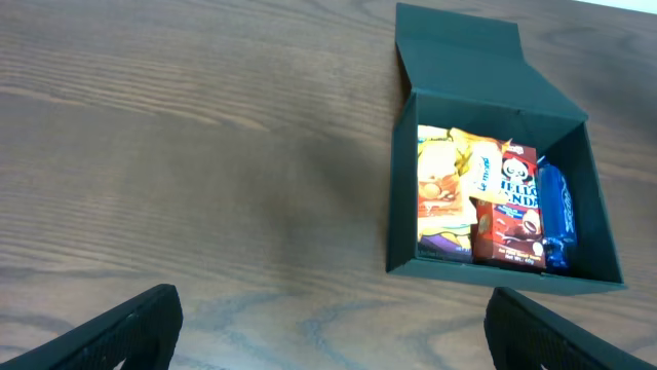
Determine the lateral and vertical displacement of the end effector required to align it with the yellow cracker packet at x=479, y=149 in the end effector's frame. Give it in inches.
Right 6.0 inches, down 1.8 inches
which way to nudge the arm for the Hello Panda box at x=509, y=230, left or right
Right
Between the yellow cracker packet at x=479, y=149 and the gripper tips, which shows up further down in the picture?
The gripper tips
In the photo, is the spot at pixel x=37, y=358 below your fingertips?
Yes
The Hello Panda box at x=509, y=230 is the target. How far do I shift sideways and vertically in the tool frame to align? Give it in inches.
Right 7.1 inches, down 4.5 inches
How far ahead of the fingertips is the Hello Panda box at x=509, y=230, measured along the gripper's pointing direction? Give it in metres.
0.210 metres
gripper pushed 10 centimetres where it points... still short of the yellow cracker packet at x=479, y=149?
Yes
